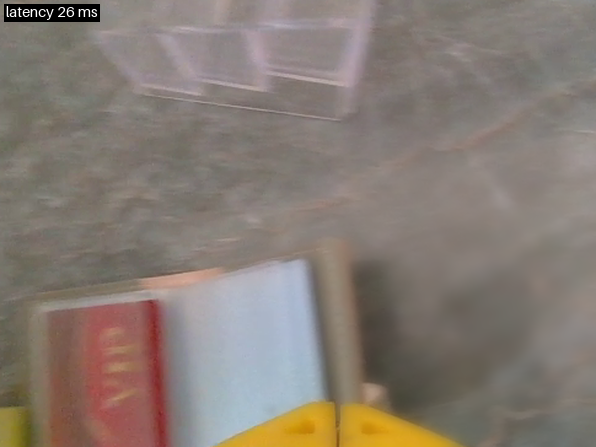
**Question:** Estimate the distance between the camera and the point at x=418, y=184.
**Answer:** 6 inches

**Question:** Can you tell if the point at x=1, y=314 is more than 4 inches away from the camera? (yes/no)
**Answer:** yes

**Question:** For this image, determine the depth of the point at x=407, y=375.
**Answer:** 6 inches

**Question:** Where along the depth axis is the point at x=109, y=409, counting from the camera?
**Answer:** 7 inches

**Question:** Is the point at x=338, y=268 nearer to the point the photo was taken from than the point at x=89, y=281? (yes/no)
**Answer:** yes

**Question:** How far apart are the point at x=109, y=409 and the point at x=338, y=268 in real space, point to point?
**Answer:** 4 inches

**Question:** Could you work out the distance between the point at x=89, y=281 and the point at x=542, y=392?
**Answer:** 7 inches

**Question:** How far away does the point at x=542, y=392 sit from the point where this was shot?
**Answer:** 6 inches

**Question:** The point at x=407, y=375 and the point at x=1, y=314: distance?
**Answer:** 7 inches

